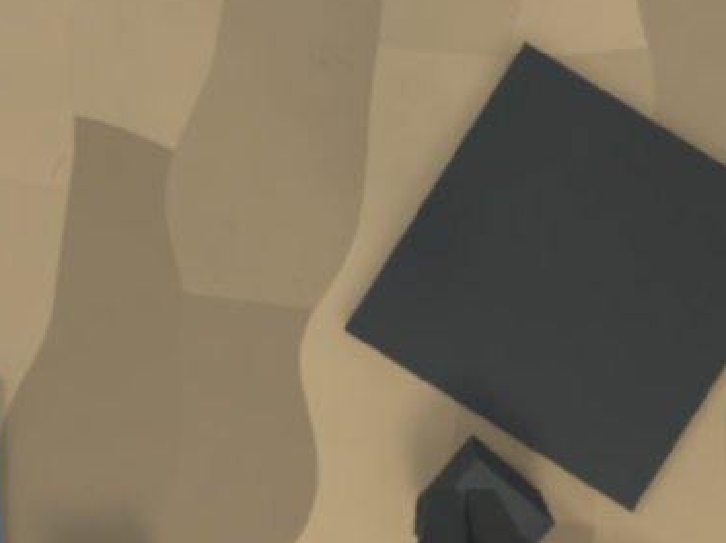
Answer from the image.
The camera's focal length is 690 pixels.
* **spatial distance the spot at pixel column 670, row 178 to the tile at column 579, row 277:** 4.3 centimetres.
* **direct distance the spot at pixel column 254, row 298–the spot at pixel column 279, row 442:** 4.8 centimetres.
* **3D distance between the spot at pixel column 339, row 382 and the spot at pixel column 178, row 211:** 7.8 centimetres.
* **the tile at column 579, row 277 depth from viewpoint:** 21.5 centimetres.
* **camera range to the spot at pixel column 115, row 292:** 23.6 centimetres.
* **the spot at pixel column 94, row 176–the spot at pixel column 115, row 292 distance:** 3.9 centimetres.
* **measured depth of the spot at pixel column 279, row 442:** 23.1 centimetres.
